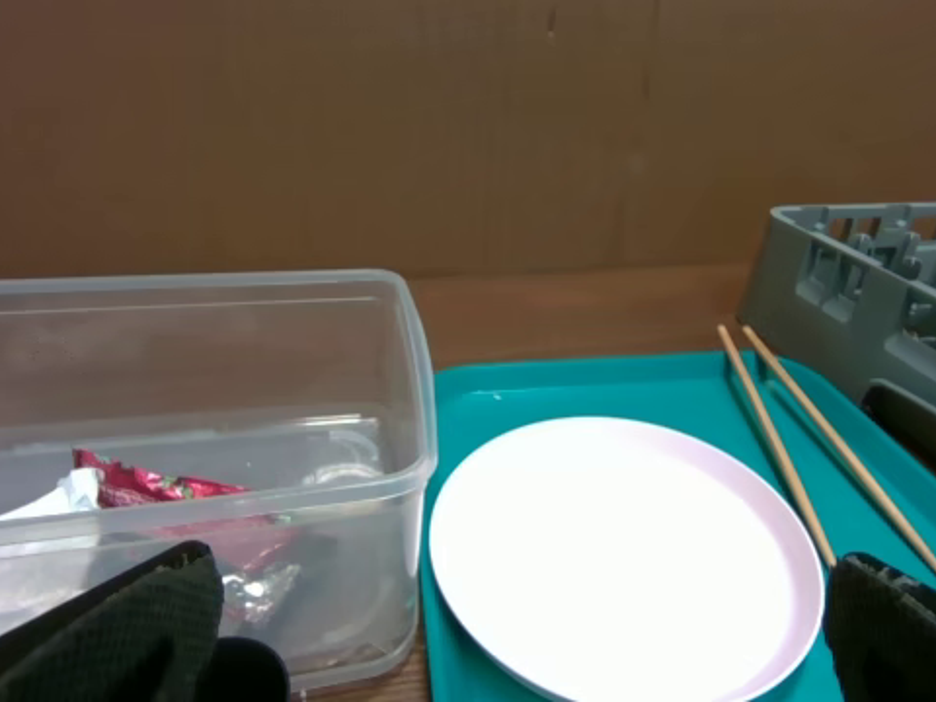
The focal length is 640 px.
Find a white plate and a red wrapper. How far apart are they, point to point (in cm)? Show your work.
White plate: pixel (630, 578), depth: about 30.6 cm
Red wrapper: pixel (131, 486), depth: about 27.7 cm
Difference in the image plane: about 23.0 cm
Depth difference = 30.6 - 27.7 = 2.9 cm
Distance = sqrt(difference in the image plane^2 + depth difference^2) = sqrt(23.0^2 + 2.9^2) = 23.2 cm
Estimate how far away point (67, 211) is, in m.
0.514
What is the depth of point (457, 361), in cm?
48.4
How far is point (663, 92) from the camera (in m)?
0.595
